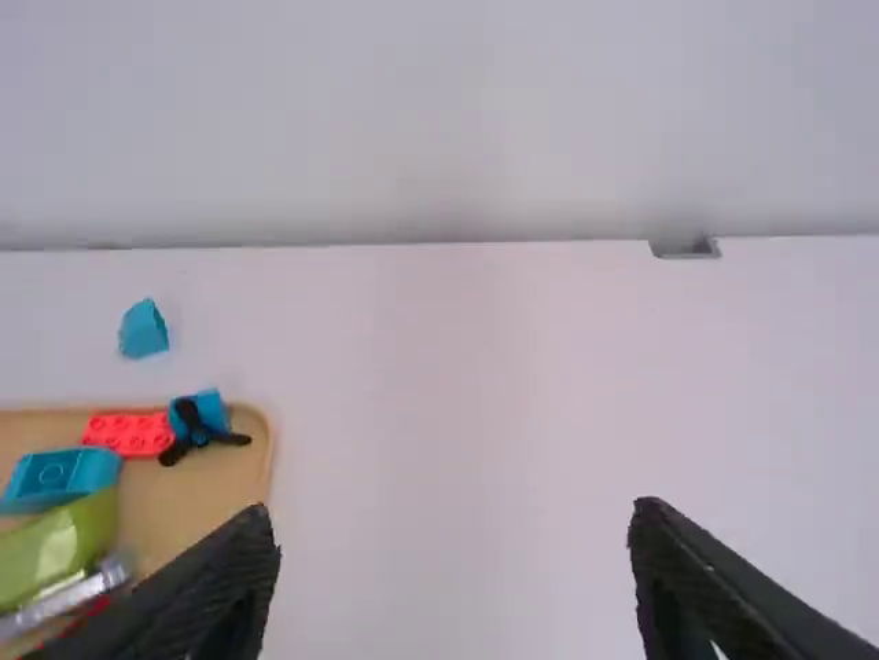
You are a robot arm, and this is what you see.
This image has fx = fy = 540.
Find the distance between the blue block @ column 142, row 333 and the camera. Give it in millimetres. 409 mm
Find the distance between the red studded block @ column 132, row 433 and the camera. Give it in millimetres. 355 mm
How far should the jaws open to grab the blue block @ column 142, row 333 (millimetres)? 34 mm
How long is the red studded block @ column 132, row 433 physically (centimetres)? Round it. 6 cm
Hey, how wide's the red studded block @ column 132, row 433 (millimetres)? 30 mm
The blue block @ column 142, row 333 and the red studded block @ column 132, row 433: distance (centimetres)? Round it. 9 cm
